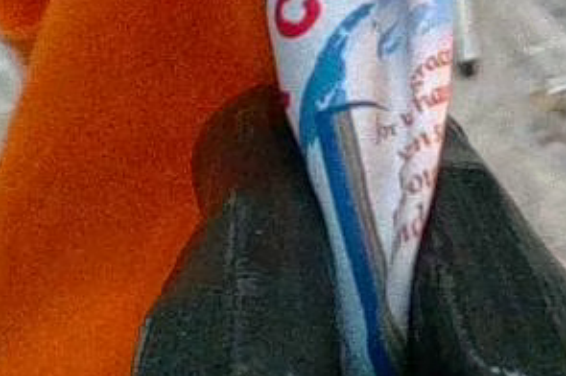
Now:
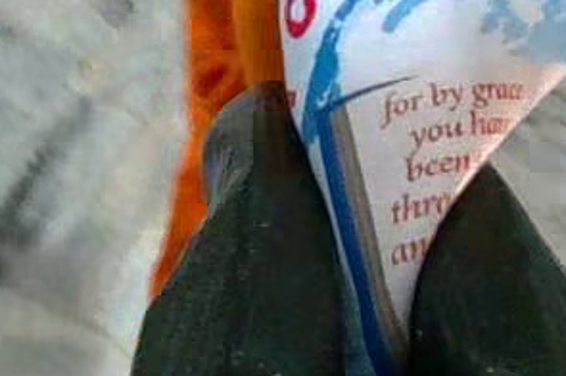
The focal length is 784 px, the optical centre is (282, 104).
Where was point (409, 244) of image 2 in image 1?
moved
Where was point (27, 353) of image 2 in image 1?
hidden
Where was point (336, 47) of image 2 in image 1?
moved
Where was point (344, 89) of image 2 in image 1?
moved
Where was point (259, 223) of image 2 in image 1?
on the gripper
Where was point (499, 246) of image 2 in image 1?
on the gripper
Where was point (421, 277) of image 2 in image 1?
on the gripper
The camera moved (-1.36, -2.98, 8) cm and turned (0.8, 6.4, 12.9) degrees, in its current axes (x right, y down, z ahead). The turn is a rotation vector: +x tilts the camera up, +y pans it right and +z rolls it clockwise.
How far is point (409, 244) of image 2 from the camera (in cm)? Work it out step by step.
Same point in image 1: it moved, so can't triangulate
Estimated depth ≈ 6.4 cm
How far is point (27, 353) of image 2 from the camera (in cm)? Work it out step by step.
Same point in image 1: hidden, so can't triangulate
Estimated depth ≈ 85.2 cm
